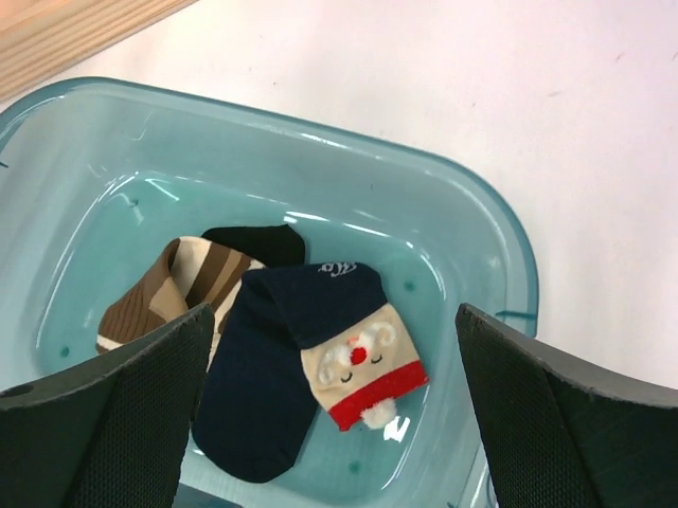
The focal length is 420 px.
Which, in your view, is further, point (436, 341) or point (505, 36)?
point (505, 36)

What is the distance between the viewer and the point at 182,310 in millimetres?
264

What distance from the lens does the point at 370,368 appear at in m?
0.27

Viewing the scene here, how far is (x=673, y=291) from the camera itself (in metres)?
0.28

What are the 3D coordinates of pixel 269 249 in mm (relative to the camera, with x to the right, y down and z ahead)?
(-49, -4, 301)

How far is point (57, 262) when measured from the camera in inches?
13.02

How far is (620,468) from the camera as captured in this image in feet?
0.20

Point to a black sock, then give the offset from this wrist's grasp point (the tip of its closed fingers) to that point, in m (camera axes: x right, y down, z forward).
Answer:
(260, 243), offset (-0.054, -0.029, 0.154)

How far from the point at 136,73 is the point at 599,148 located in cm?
40.1

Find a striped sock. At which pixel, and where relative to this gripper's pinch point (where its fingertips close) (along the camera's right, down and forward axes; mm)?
[160, 297], offset (-113, 7, 119)

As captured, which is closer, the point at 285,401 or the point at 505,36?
the point at 285,401

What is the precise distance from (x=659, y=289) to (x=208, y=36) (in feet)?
1.38

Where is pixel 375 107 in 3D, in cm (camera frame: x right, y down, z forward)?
(3.2, -12.2, 34.2)

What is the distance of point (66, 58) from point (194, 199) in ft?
0.66

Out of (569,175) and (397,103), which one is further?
(397,103)

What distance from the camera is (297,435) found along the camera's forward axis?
0.27m

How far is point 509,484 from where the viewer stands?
4.02 inches

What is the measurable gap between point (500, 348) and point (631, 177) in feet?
0.90

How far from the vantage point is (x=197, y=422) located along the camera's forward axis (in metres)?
0.27

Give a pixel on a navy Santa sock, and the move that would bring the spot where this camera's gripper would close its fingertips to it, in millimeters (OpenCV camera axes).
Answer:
[277,370], offset (-36, 53, 114)
